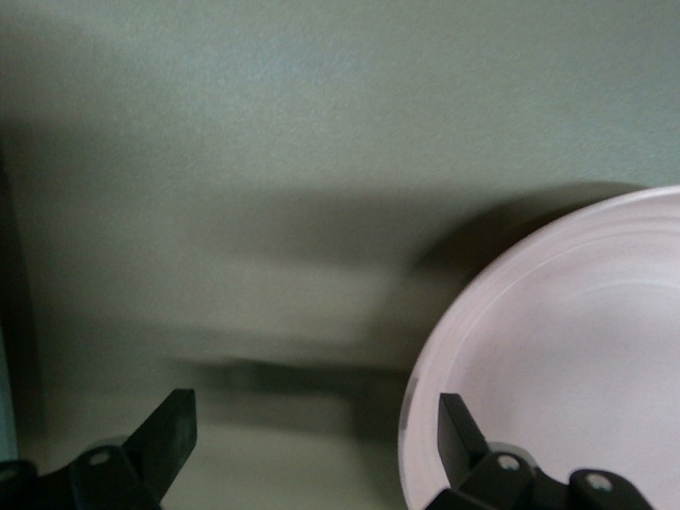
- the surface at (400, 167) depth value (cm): 15.7
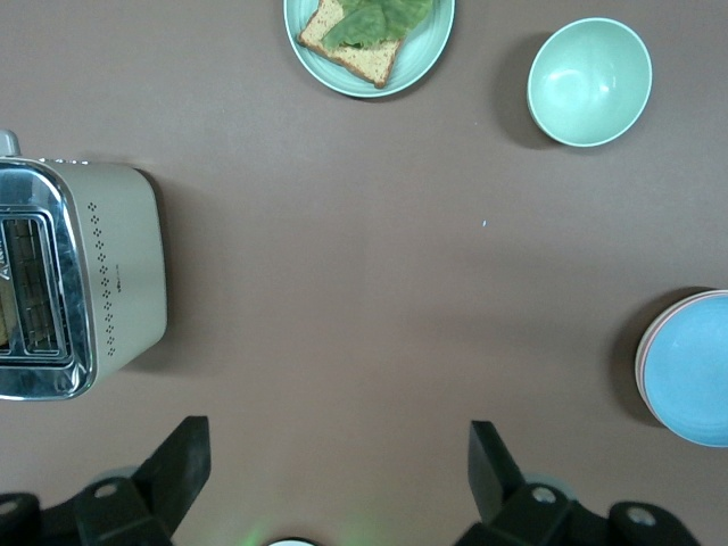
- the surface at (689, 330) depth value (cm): 56.3
